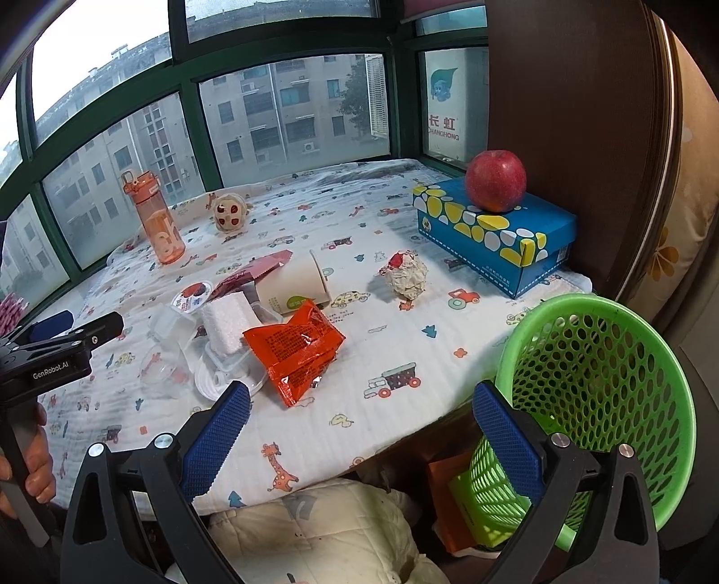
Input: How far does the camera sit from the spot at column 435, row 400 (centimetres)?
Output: Close to 23.9 cm.
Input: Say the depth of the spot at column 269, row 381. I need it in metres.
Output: That's 0.275 m.
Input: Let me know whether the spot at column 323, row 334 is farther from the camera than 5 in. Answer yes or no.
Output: Yes
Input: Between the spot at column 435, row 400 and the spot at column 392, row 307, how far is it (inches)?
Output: ~5.4 in
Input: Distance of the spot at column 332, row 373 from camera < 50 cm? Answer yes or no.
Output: Yes
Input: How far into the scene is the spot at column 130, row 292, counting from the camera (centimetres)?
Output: The camera is 45.4 cm from the spot at column 130, row 292.
